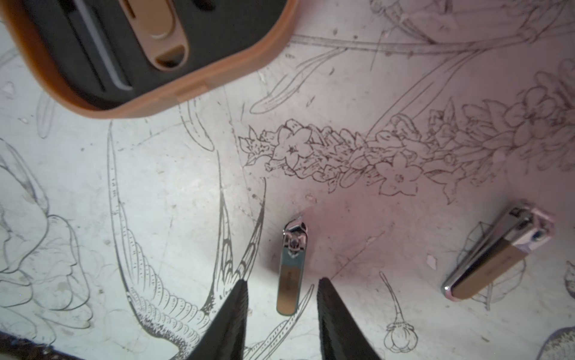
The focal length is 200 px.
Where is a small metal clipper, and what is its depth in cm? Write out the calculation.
Pixel: (290, 268)
Endpoints: (288, 315), (297, 217)
Span in the image = √((297 − 288)² + (315 − 217)²) = 98 px
Physical span ≈ 5.3 cm
Depth = focal length × physical span ÷ span in the image = 200 × 5.3 ÷ 98 = 10.8 cm
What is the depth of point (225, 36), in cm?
7.4
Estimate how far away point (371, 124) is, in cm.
9.0
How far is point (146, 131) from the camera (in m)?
0.097
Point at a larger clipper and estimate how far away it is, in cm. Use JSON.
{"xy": [494, 255], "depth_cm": 9.3}
